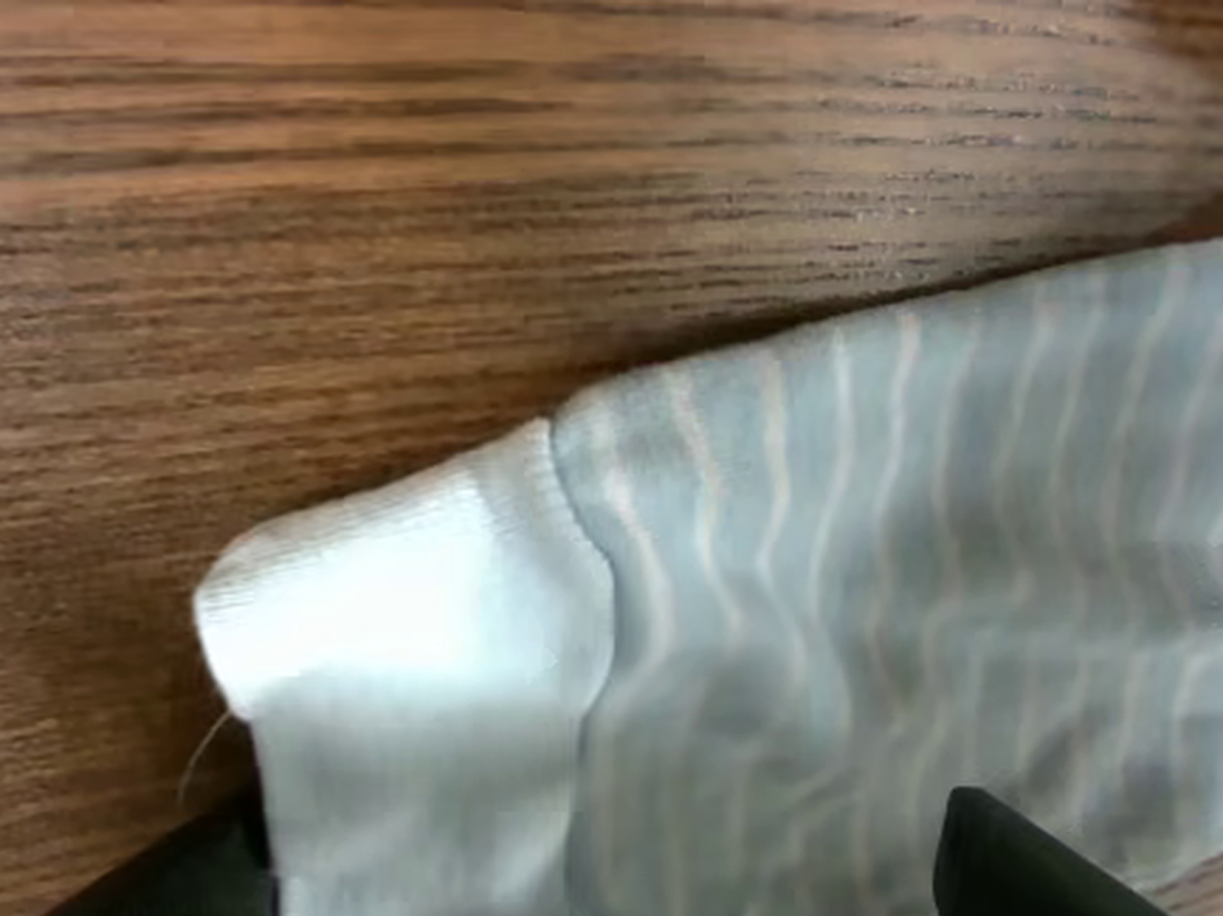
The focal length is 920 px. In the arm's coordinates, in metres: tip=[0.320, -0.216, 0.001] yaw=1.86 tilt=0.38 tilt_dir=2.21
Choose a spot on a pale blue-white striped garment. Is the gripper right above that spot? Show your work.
Pale blue-white striped garment: at (1049, 536)
Where the gripper would land: (570, 767)
Gap right in the image ≈ 0.069 m
Gap up in the image ≈ 0.020 m
Image right, in the arm's axes = (cos(yaw), sin(yaw)) = (cos(1.86), sin(1.86)) = (-0.285, 0.958)
Image up, in the arm's axes = (-sin(yaw), cos(yaw)) = (-0.958, -0.285)
Move = gap right · image right + gap up · image up = 0.069 · (-0.285, 0.958) + 0.020 · (-0.958, -0.285) = (-0.039, 0.060) m
New position = tip + move = (0.320, -0.216) + (-0.039, 0.060) = (0.281, -0.156) m
Distance to move = √((-0.039)² + 0.060²) = 0.072 m
Lined up (within 0.02 m)? 0.072 ≥ 0.02, so no
